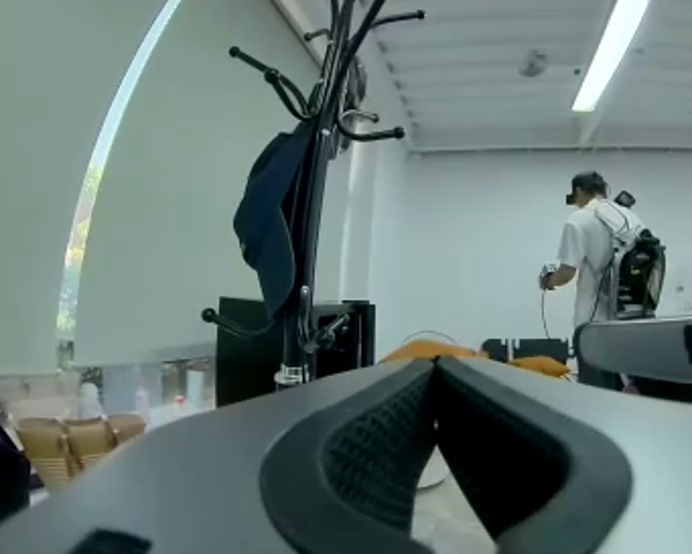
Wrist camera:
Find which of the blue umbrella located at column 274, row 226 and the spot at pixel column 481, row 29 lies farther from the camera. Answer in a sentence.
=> The spot at pixel column 481, row 29 is further away.
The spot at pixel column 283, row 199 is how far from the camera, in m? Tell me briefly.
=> Approximately 0.43 meters.
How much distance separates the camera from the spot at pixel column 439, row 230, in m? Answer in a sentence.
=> That's 3.19 meters.
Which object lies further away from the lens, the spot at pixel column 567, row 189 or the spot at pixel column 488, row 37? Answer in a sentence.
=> It would be the spot at pixel column 567, row 189.
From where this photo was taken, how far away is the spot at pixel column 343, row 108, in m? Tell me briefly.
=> 0.54 meters.
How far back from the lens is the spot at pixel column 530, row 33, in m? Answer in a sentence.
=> I'd say 1.44 meters.
